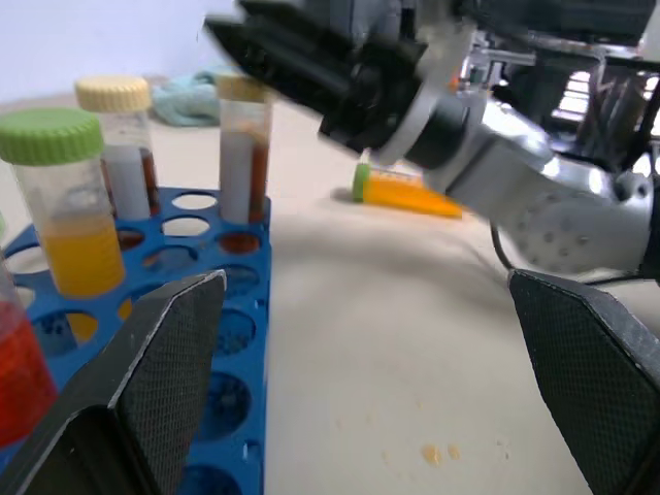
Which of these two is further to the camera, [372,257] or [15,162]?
[372,257]

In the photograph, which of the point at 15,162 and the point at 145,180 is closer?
the point at 15,162

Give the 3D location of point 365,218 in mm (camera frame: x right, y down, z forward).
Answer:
(32, -28, 356)

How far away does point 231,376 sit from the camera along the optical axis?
0.488ft

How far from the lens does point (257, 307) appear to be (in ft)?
0.60

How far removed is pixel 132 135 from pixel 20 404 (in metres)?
0.14

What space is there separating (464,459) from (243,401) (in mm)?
99

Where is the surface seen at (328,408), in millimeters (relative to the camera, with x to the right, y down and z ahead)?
(0, 74, 189)

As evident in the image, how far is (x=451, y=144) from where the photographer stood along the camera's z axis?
222 millimetres

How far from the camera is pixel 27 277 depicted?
0.607 ft

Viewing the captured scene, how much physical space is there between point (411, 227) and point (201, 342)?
285 millimetres

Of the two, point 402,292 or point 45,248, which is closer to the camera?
point 45,248

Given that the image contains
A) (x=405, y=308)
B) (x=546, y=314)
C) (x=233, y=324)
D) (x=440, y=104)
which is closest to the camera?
(x=546, y=314)

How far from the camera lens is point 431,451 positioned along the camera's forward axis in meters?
0.17

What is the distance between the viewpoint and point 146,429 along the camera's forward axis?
0.06 meters

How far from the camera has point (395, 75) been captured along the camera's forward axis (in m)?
0.20

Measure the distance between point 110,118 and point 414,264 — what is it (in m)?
0.21

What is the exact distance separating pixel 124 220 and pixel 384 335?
164 mm

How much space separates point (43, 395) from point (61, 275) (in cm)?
6.1

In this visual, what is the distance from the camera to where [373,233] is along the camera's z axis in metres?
0.34

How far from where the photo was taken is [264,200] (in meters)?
0.25

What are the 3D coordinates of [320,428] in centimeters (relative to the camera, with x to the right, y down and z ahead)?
(-0.4, 7.9, 18.0)

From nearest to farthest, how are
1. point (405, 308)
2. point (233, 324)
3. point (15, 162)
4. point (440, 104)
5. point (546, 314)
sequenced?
1. point (546, 314)
2. point (15, 162)
3. point (233, 324)
4. point (440, 104)
5. point (405, 308)
